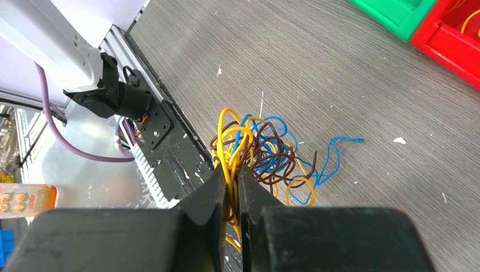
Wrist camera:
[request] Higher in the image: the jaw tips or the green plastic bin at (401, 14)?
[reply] In the image, the green plastic bin at (401, 14) appears higher than the jaw tips.
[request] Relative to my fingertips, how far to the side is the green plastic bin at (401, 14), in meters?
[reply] The side-to-side move that centers the gripper on the green plastic bin at (401, 14) is 0.167 m to the right.
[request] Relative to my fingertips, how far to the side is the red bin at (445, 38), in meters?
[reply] The side-to-side move that centers the gripper on the red bin at (445, 38) is 0.189 m to the right.
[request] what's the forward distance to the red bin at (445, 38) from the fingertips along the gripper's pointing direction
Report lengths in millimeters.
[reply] In the pointing direction, the distance still to close between the jaws and the red bin at (445, 38) is 124 mm.
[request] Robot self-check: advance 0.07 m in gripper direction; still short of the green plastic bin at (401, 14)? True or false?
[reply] true
